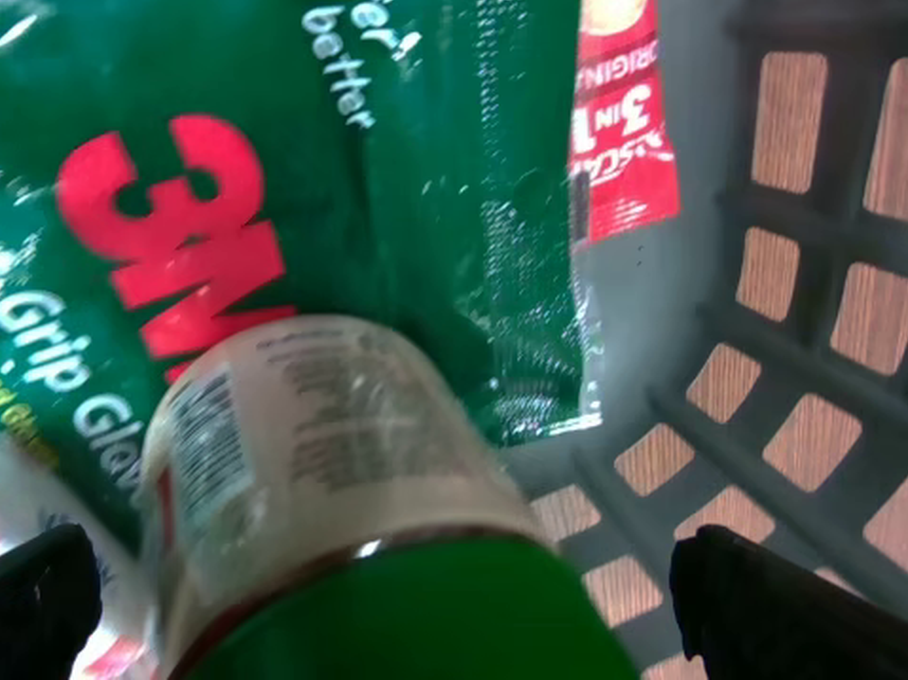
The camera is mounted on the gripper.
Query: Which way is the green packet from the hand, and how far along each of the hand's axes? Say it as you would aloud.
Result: left four centimetres, then up five centimetres, then forward two centimetres
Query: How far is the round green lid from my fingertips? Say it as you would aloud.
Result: three centimetres
